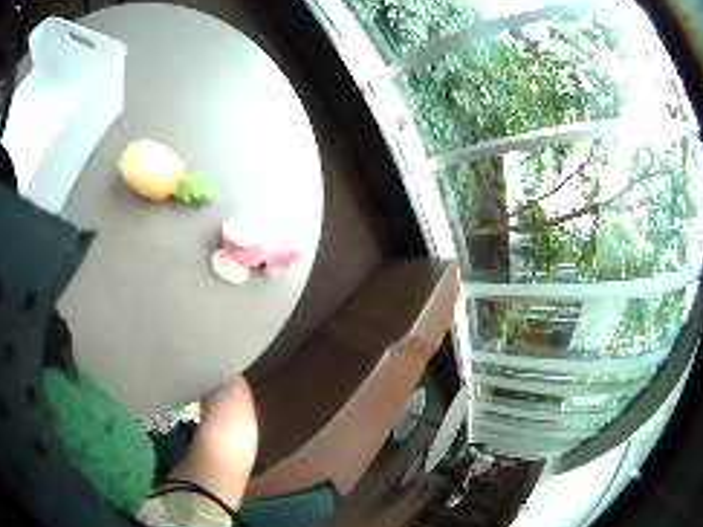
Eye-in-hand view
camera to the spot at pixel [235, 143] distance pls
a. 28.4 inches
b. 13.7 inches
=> b. 13.7 inches
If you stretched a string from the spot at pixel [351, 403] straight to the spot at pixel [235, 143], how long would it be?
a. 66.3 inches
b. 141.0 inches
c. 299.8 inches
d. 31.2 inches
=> d. 31.2 inches
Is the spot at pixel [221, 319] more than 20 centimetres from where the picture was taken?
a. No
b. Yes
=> b. Yes
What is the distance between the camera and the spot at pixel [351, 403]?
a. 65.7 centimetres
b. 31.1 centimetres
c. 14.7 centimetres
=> a. 65.7 centimetres
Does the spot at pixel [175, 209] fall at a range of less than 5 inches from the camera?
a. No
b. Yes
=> a. No
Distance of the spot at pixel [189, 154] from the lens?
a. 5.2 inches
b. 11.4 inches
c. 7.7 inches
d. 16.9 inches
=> b. 11.4 inches
